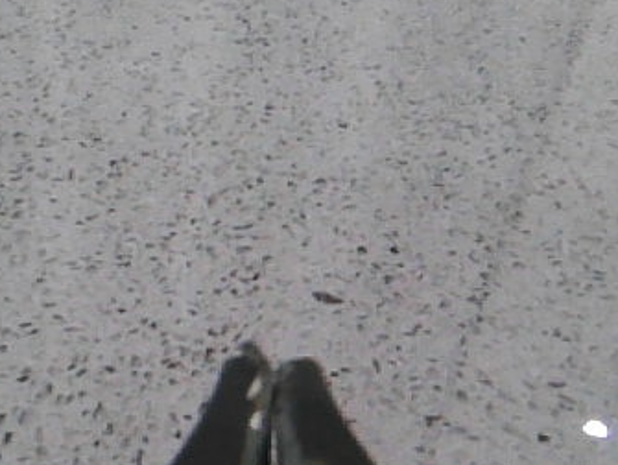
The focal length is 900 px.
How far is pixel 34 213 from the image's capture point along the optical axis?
199 millimetres

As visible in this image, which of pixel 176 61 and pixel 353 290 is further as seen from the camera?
pixel 176 61

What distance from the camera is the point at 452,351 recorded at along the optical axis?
18.6 centimetres

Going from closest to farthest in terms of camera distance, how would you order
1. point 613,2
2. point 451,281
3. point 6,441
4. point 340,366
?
1. point 6,441
2. point 340,366
3. point 451,281
4. point 613,2

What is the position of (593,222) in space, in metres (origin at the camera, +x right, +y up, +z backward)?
(0.069, 0.003, -0.224)

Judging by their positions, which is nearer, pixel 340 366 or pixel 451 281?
pixel 340 366

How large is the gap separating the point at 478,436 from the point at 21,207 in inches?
4.29

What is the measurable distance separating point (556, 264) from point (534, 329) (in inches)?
0.92

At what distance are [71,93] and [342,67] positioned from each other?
0.261 feet

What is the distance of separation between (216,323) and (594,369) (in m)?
0.077

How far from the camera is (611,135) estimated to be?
0.840 ft

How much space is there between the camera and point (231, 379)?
106 mm

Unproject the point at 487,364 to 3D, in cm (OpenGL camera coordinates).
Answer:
(3.6, -2.6, -18.4)

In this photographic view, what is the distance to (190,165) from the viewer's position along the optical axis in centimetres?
22.0

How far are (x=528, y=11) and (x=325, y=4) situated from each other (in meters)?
0.071

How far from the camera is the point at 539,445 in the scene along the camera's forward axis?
0.560ft

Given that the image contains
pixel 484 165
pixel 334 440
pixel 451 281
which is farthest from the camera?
pixel 484 165

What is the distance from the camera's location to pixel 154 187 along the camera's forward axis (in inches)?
8.33

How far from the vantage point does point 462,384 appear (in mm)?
179

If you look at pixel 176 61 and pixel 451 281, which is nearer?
pixel 451 281

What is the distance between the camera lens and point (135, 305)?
18.3 centimetres

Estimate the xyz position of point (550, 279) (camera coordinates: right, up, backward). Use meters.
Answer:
(0.054, -0.010, -0.206)

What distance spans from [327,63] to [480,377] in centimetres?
11.9
